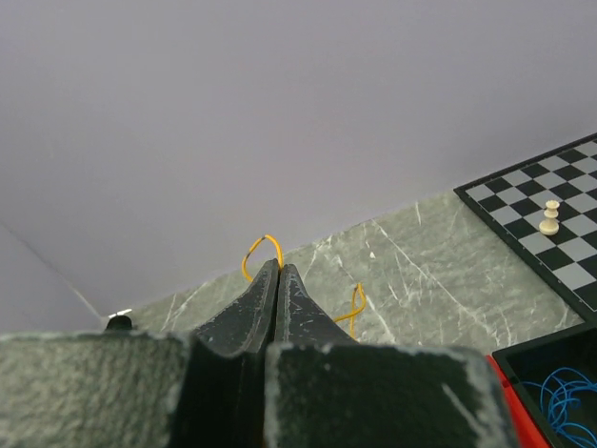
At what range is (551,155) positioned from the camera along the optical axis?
67.8 centimetres

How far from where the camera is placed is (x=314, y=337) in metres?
0.077

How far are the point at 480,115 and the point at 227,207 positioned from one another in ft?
1.545

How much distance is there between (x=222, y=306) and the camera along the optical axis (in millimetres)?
682

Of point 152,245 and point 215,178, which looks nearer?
point 215,178

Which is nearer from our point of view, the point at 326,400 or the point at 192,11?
the point at 326,400

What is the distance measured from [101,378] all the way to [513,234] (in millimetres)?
652

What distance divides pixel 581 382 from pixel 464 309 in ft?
0.506

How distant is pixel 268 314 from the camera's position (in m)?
0.093

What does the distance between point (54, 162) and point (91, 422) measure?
647 mm

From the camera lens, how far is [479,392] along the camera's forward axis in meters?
0.031

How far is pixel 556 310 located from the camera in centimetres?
49.4

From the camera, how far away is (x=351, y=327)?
56.2 centimetres

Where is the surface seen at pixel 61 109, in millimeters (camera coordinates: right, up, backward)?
(-333, 161, -518)

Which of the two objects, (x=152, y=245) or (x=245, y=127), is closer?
(x=245, y=127)

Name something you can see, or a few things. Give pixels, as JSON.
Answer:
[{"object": "yellow-orange cable", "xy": [265, 236]}]

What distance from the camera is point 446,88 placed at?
1.977ft

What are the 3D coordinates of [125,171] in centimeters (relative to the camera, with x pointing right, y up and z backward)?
(-27.5, 8.4, -58.9)
